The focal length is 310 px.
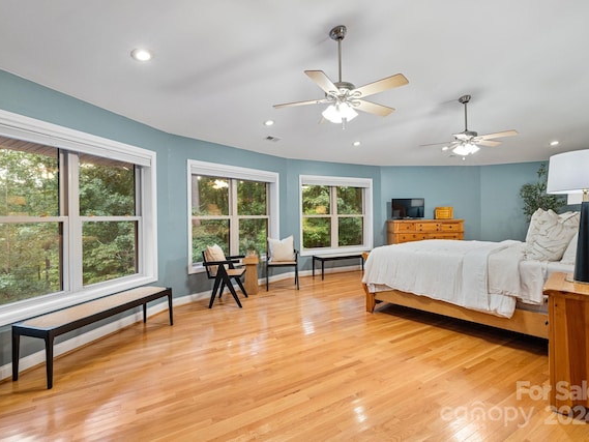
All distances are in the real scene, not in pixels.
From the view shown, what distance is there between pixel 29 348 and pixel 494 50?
4.55 meters

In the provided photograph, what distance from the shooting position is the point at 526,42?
2474 millimetres

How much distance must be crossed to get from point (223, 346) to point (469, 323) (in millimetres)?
2665

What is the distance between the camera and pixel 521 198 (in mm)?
7185

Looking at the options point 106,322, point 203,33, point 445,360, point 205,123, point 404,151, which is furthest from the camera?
point 404,151

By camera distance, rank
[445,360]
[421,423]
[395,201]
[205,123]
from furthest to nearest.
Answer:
[395,201]
[205,123]
[445,360]
[421,423]

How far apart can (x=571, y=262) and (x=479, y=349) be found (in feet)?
3.46

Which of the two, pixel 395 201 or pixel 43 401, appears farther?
pixel 395 201

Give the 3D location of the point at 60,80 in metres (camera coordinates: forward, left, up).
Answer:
(2.63, 1.99, 1.20)

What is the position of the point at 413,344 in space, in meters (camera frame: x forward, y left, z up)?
(2.91, -1.11, -1.15)

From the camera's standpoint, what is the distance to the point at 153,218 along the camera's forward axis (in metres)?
3.98

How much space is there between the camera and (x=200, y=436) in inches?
67.3

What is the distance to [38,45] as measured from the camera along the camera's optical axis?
2141 mm

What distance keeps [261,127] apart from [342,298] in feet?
8.76

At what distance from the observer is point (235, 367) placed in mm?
2494

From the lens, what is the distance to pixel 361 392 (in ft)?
6.93

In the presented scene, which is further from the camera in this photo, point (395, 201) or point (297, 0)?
point (395, 201)

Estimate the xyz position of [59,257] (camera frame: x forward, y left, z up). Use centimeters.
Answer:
(300, 228, -35)

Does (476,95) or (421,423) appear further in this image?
(476,95)

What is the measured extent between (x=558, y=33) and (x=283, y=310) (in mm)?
3742

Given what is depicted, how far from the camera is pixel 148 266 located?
395cm

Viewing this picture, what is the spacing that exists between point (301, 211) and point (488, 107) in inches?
140

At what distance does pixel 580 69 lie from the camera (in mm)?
3019
